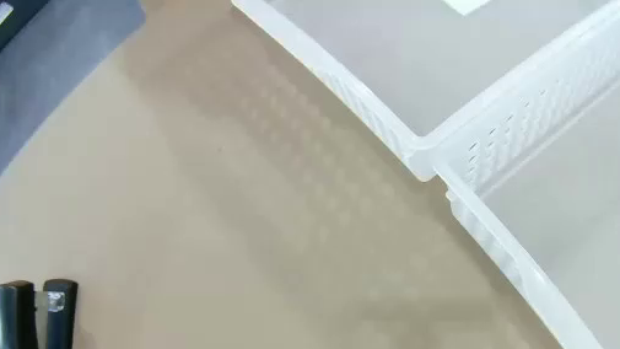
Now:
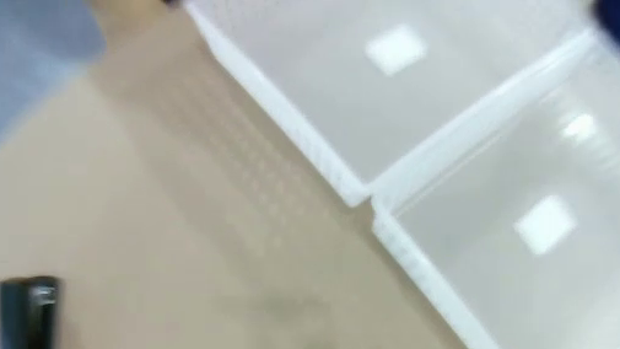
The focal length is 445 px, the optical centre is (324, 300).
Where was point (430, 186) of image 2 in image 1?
[531, 152]
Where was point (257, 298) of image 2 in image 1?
[297, 307]
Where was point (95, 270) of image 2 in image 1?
[113, 273]
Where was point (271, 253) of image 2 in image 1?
[317, 248]
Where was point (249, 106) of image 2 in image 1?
[291, 67]
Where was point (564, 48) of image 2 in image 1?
out of view
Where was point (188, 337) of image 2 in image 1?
out of view
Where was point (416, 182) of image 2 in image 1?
[508, 142]
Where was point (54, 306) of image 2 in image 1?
[64, 313]
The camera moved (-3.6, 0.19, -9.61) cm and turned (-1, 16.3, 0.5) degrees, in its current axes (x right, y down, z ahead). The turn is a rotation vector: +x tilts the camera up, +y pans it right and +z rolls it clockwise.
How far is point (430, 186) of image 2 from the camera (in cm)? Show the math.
Same point in image 1: (531, 152)
Lens distortion: too large to triangulate
Depth by eye ≈ 35.3 cm
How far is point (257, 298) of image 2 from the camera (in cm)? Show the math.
Same point in image 1: (297, 307)
Lens distortion: small
Corrected for the turn = (297, 307) rotated by (1, -16.3, -0.5) degrees = (164, 300)
Parallax in x = 164 − 257 = -93 px
Pixels from centre = 164 − 324 = -160 px
Depth = (focal length × move right − pixels from centre × move ahead) / parallax = (445 × (-3.6) − (-160) × (-9.61)) / (-93) = (-1602 − 1537.6) / (-93) = -3139.6 / (-93) = 33.8 cm
